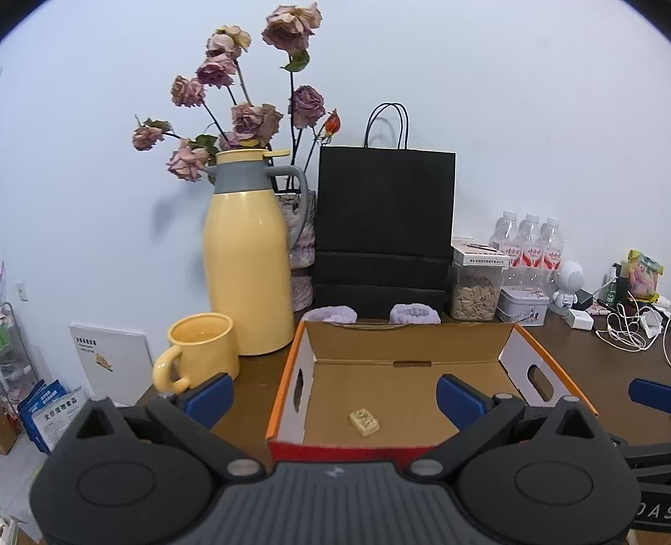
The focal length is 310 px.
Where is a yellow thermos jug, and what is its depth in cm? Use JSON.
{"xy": [248, 243], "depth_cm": 41.9}
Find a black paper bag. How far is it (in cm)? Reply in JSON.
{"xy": [383, 226], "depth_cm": 55.8}
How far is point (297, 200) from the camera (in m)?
0.540
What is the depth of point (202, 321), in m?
0.437
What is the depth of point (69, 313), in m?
0.843
